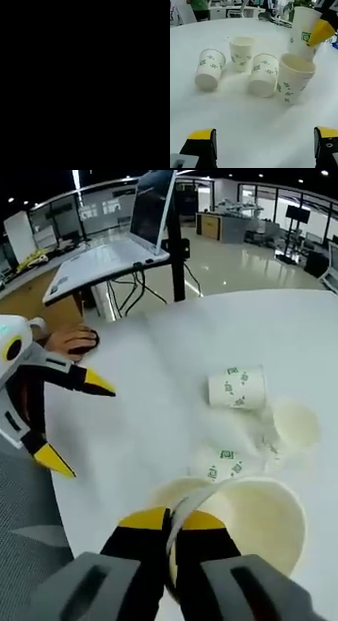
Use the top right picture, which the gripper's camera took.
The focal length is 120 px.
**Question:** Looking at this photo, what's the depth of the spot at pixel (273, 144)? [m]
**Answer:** Around 0.175 meters.

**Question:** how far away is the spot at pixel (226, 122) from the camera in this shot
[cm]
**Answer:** I'd say 20.1 centimeters.

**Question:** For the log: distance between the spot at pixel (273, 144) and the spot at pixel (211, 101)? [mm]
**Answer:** roughly 151 millimeters

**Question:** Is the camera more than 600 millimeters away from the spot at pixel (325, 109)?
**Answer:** No

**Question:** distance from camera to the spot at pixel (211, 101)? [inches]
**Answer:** 9.2 inches, roughly.

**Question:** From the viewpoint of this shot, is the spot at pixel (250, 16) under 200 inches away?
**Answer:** Yes

